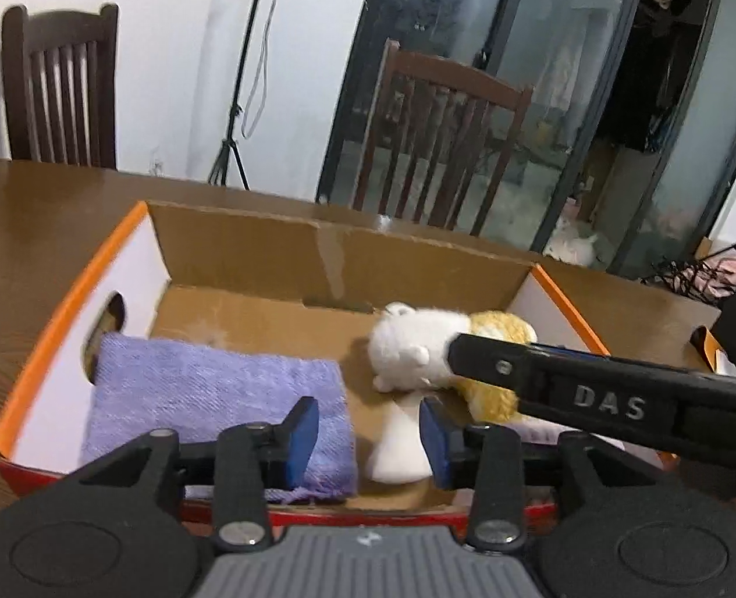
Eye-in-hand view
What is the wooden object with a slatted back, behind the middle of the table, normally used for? It is a chair, which is normally used for sitting on.
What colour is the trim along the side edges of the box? The trim along the side edges of the box is orange.
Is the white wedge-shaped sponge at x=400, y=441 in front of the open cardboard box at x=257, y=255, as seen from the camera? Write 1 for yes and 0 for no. 1
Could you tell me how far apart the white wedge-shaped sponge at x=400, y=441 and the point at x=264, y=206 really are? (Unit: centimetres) 34
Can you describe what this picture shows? A black gripper is in front of an open cardboard box on a dark wooden table, with a cloth and soft toys inside the box and wooden chairs and glass doors in the background.
